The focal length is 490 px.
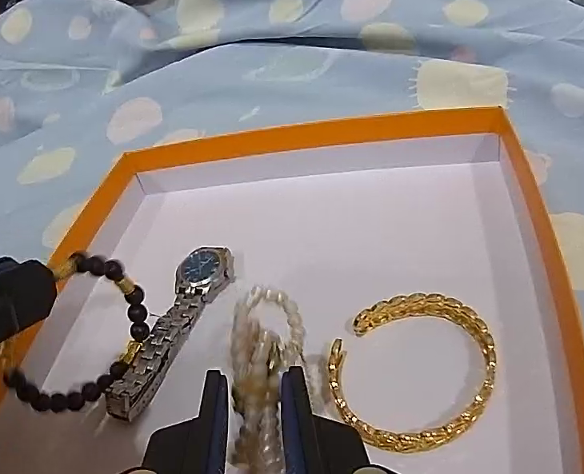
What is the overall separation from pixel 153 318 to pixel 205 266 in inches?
1.27

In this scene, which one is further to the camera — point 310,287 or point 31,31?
point 31,31

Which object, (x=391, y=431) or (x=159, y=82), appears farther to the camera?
(x=159, y=82)

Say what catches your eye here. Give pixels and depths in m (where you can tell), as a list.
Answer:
- pearl bracelet (265,408)
- dark bead bracelet (85,336)
- silver watch (173,328): 0.192 m
- gold chain bracelet (429,368)

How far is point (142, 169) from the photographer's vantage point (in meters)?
0.274

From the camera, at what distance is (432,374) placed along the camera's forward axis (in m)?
0.157

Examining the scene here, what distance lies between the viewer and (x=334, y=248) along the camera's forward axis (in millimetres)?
214

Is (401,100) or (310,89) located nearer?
(401,100)

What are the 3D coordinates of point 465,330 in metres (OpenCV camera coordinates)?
(0.062, 0.032, 0.166)

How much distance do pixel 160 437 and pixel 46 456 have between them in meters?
0.106

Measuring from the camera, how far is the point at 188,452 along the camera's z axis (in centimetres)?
8.6

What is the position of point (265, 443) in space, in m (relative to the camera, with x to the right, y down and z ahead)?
(-0.006, 0.051, 0.115)

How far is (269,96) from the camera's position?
0.338 m

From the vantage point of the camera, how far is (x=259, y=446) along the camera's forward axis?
0.377 feet

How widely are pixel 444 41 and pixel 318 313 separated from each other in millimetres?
229

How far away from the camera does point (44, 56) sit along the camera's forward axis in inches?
19.05

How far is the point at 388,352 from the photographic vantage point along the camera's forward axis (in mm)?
168

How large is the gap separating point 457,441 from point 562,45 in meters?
0.277
